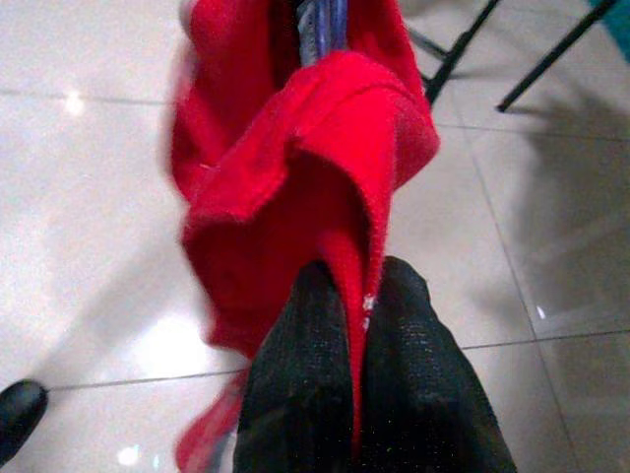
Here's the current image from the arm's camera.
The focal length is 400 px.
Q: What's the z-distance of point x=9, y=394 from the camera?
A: 56.1 centimetres
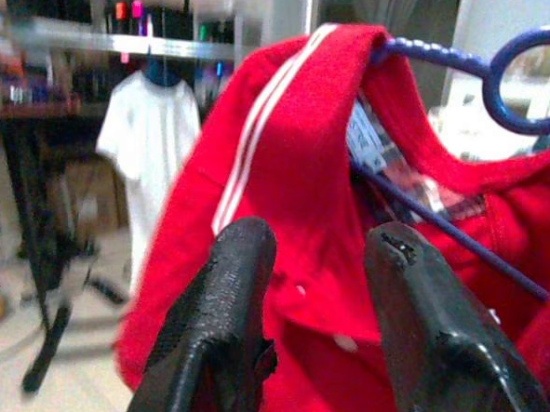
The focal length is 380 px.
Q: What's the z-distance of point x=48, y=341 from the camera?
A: 107.0 centimetres
